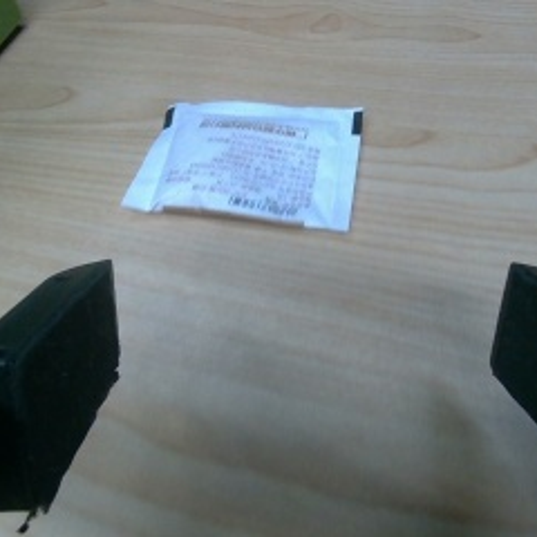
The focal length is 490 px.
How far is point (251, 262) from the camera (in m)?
0.138
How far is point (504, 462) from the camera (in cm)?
10.5
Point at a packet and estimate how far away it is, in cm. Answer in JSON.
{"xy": [245, 159], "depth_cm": 15.4}
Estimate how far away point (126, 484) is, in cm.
11.0
